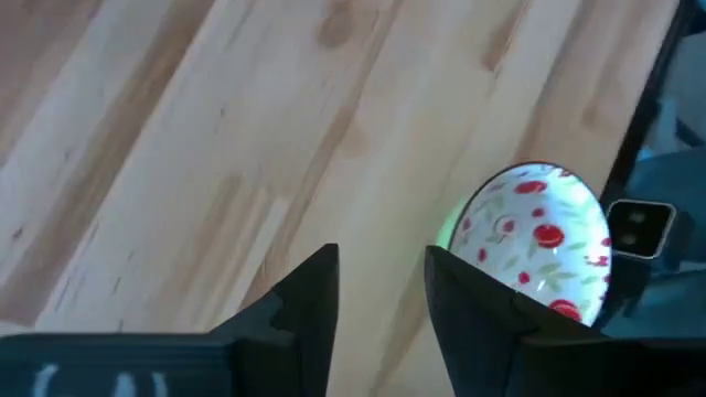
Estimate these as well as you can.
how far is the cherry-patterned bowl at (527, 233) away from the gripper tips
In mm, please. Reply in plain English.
The cherry-patterned bowl at (527, 233) is 172 millimetres away.
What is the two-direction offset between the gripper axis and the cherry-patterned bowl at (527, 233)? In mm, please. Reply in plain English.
Move 107 millimetres right and 48 millimetres down.
